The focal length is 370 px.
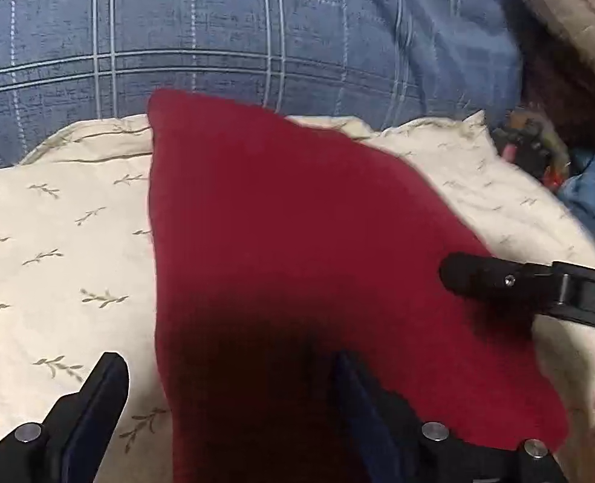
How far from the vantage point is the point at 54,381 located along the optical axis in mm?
156

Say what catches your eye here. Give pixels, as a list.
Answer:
- red cloth (285, 283)

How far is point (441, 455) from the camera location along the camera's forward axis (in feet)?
0.23

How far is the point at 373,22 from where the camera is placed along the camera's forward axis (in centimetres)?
39.3

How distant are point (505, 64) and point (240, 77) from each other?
0.51 metres

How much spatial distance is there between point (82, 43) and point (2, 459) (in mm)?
331

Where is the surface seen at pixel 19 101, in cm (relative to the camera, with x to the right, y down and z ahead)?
(-24.2, -13.3, 24.8)

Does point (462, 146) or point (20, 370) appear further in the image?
point (462, 146)

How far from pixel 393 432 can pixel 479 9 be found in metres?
0.65

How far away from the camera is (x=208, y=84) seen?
0.34m

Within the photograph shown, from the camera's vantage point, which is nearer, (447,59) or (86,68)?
(86,68)

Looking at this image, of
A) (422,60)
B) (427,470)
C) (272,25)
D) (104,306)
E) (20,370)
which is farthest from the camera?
(422,60)

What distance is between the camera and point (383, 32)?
1.330ft

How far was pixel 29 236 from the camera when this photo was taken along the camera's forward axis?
0.21 m

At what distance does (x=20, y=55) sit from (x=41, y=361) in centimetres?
26.3

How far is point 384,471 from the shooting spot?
7.7cm

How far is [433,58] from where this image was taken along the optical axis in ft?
1.48

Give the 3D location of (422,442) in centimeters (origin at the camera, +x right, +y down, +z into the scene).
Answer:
(3.2, 4.6, 7.6)
